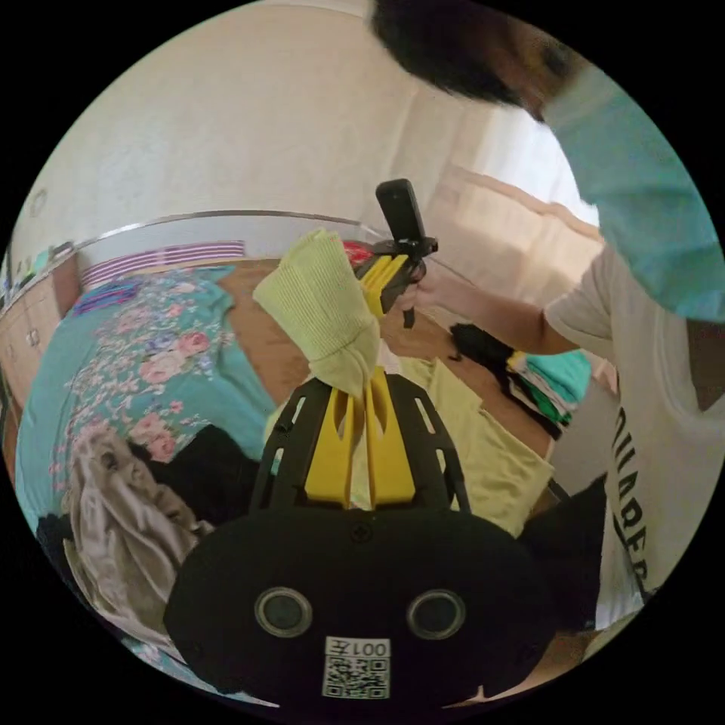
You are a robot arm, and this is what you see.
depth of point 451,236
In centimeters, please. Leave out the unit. 101.0
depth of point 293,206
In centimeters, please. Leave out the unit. 112.7
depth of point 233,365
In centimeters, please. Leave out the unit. 52.3
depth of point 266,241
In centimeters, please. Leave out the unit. 119.2
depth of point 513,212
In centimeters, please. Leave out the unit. 74.3
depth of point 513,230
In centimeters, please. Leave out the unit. 77.0
